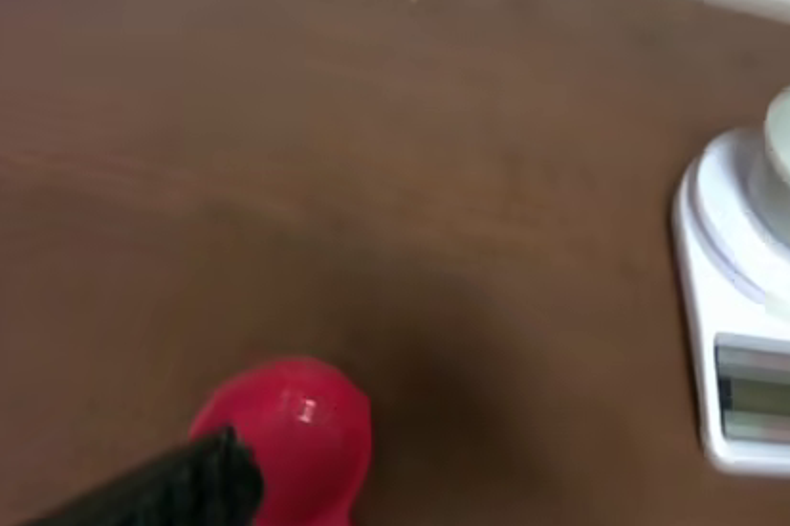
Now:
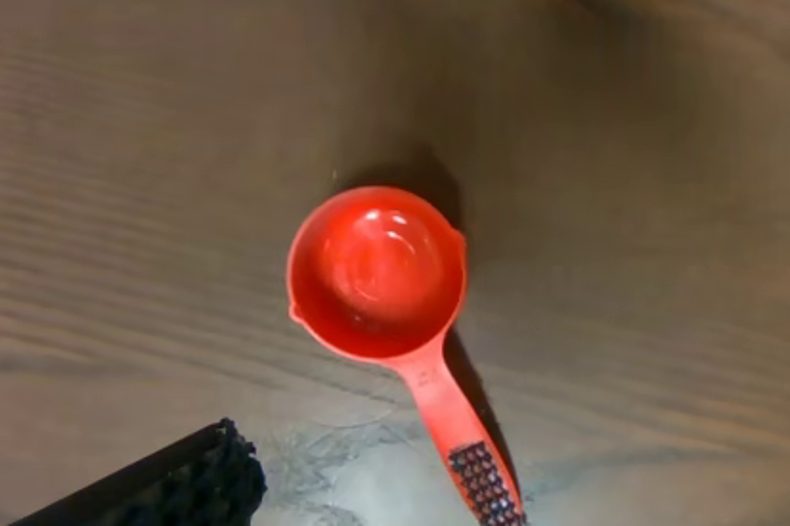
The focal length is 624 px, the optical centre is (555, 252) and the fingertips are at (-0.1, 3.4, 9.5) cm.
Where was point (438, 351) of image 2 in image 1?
[340, 524]
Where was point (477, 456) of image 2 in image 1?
out of view
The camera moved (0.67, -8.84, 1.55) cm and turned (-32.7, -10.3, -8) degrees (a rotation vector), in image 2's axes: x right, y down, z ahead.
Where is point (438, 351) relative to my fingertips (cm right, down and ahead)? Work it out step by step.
In image 1: (340, 524)
Lens distortion: small
Without the rotation = (340, 524) rotated by (32.7, 10.3, 8) degrees = (463, 127)
Parallax in y = 127 - 351 = -224 px
Pixels from centre = 127 - 252 = -125 px
Depth = (focal length * move down - pixels from centre * move ahead) / parallax = (624 * (-8.84) - (-125) * 1.55) / (-224) = (-5516.16 - (-193.75)) / (-224) = -5322.41 / (-224) = 23.8 cm
Right of the camera = (x - centre x) * depth / focal length = (438 - 555) * 23.8 / 624 = -4.5 cm
Down from the camera = (y - centre y) * depth / focal length = (351 - 252) * 23.8 / 624 = 3.8 cm
Offset = (right, down, depth) - fingertips = (-4.5, 3.8, 23.8) - (-0.1, 3.4, 9.5) = (-4.4, 0.4, 14.3) cm
Is that point where the fingertips would close? no
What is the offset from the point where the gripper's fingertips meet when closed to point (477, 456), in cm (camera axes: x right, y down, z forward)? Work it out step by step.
In image 1: out of view, so can't triangulate
Estimated depth ~ 24.5 cm
Right of the camera = (x - centre x) * depth / focal length = (477 - 555) * 24.5 / 624 = -3.1 cm
Down from the camera = (y - centre y) * depth / focal length = (456 - 252) * 24.5 / 624 = 8.0 cm
Offset = (right, down, depth) - fingertips = (-3.1, 8.0, 24.5) - (-0.1, 3.4, 9.5) = (-3.0, 4.6, 15.0) cm
Is that point where the fingertips would close? no
